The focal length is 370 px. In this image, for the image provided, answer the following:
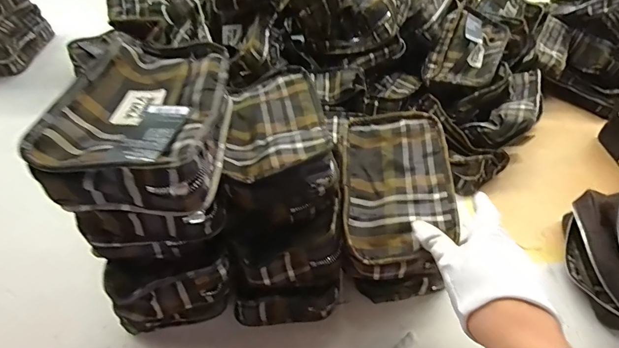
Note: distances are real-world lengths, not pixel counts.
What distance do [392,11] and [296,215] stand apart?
1.442 feet

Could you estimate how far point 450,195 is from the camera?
15.30 inches

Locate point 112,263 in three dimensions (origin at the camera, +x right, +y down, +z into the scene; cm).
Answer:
(-19.5, 8.9, 37.6)

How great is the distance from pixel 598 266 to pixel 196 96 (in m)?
0.527

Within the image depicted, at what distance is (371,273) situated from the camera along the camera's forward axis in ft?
1.247

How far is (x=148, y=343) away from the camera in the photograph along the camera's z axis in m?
0.430

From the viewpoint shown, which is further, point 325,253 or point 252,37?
point 252,37

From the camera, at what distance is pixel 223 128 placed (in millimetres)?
383

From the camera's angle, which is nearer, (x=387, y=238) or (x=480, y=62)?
(x=387, y=238)

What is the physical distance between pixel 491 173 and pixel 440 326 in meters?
0.282

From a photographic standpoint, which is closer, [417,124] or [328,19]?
[417,124]

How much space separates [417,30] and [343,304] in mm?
527

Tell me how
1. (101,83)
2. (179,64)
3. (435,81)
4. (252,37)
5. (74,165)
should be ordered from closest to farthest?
(74,165) → (101,83) → (179,64) → (252,37) → (435,81)

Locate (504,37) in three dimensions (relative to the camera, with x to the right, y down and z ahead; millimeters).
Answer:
(382, -267, 697)

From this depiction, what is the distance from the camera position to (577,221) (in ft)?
1.679

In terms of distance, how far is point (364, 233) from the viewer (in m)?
0.396

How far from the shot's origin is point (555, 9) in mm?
830

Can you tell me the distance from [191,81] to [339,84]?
1.052ft

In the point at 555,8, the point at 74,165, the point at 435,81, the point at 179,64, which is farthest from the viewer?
the point at 555,8

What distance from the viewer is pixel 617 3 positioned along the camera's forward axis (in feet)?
2.274

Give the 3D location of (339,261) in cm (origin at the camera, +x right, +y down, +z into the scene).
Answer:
(3.4, 9.7, 40.3)

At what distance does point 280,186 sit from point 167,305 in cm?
16.5

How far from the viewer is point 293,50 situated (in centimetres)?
71.4
